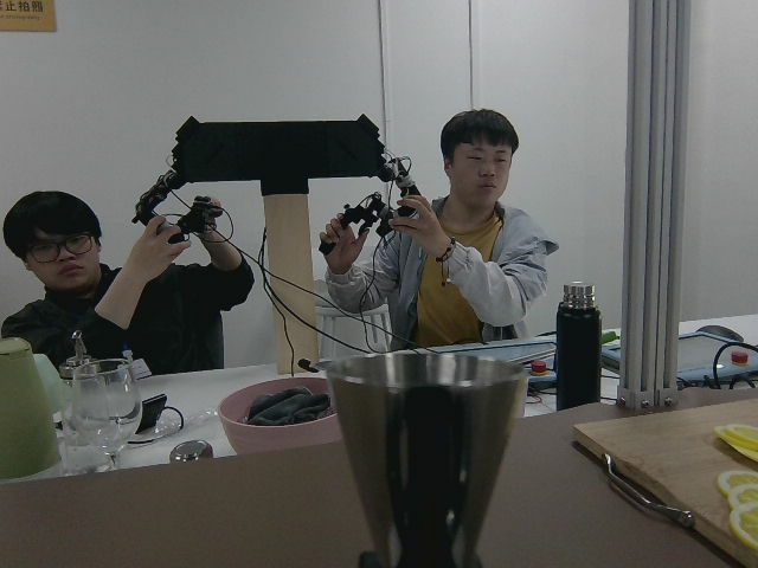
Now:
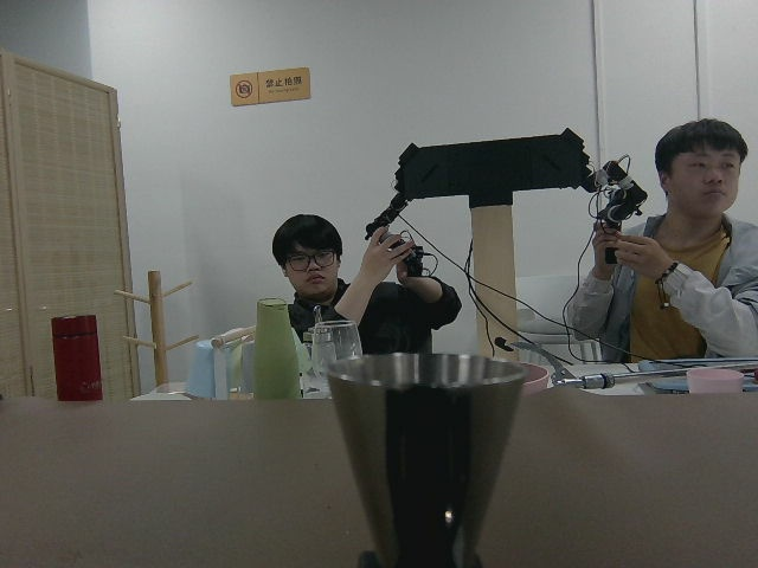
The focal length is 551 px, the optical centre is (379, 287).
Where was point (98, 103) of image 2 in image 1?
out of view
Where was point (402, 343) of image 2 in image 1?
[185, 336]
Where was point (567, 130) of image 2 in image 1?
[363, 117]
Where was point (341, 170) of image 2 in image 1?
[102, 124]
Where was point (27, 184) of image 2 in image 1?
out of view
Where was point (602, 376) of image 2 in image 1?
hidden
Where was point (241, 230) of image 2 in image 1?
out of view
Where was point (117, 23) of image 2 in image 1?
out of view
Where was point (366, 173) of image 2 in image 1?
[134, 129]
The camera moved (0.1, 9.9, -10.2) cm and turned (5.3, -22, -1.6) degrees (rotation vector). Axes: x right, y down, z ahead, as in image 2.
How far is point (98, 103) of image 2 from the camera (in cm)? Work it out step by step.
Match in image 1: out of view, so can't triangulate
Depth by eye ~ 186.6 cm
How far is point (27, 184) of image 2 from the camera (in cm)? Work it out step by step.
Match in image 1: out of view, so can't triangulate
Depth by eye ~ 161.5 cm
